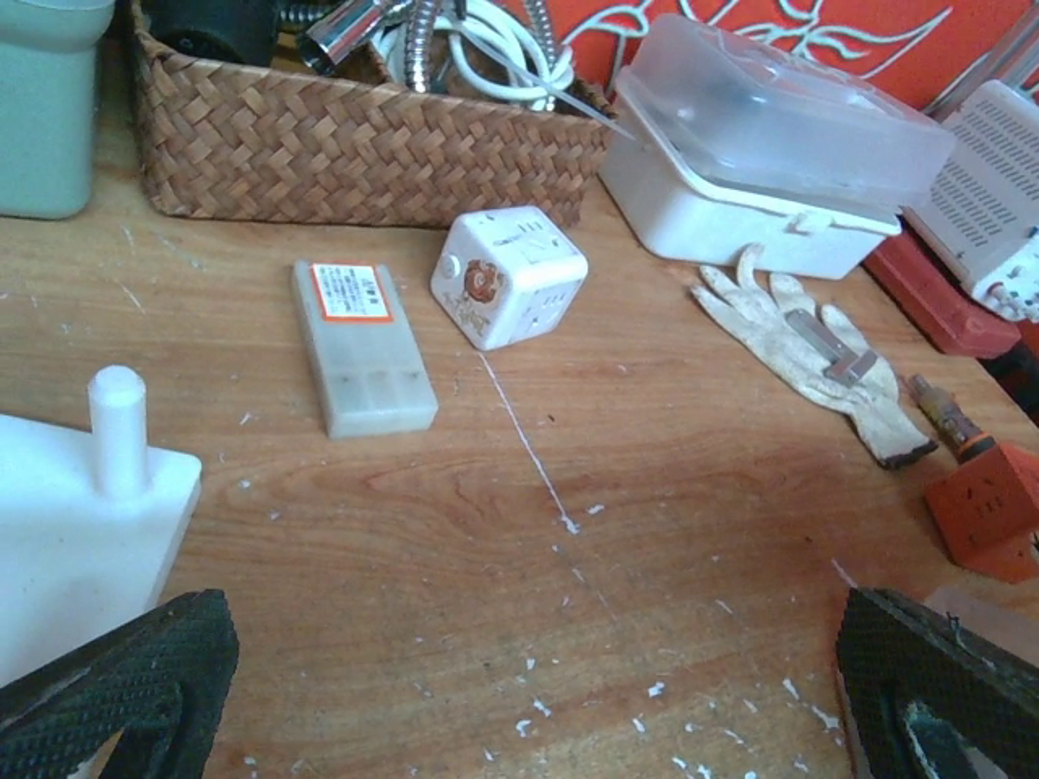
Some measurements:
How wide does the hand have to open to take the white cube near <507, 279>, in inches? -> 3.0 inches or so.
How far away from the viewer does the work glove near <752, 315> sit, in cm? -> That's 48.5 centimeters.
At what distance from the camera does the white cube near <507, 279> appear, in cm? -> 31.2 centimeters or so.
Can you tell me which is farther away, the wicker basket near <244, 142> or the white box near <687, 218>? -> My answer is the white box.
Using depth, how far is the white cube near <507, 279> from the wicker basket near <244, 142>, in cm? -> Estimated: 14.0 centimeters.
